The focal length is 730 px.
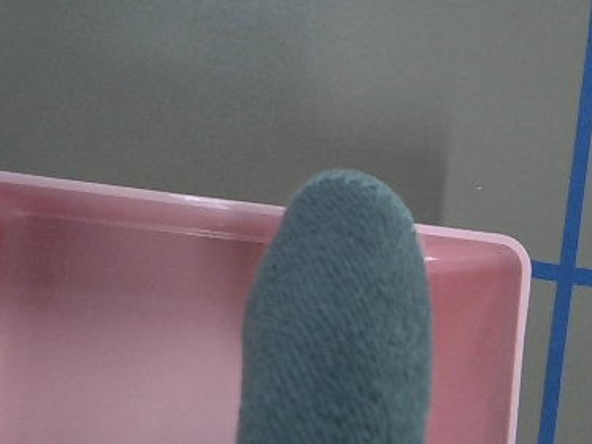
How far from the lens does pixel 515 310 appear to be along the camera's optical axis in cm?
31.4

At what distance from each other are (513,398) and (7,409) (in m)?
0.244

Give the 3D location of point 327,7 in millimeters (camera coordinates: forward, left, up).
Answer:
(410, -18, 121)

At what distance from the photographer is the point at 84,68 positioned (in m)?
0.385

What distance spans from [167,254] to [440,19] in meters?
0.205

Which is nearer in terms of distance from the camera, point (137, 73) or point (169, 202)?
point (169, 202)

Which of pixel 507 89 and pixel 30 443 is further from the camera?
pixel 507 89

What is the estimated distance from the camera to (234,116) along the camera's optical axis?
39.8 centimetres

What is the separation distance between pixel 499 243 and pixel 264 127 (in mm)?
150

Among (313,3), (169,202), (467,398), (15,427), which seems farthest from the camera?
(313,3)

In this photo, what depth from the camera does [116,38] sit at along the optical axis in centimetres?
38.9

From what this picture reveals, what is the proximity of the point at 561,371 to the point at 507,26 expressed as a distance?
205 millimetres

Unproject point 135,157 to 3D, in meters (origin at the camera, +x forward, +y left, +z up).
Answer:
(0.388, 0.084, 0.034)

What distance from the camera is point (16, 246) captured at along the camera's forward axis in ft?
1.224

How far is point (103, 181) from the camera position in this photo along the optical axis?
1.261 ft

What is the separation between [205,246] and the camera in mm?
389

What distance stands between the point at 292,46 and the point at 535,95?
0.147 meters

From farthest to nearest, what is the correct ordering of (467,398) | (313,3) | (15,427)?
1. (313,3)
2. (15,427)
3. (467,398)

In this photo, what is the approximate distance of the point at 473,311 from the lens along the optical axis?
0.350m

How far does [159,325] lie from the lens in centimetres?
38.4

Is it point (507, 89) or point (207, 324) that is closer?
point (207, 324)

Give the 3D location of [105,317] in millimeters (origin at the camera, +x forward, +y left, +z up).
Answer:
(379, 98, -49)

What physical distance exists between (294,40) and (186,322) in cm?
16.5
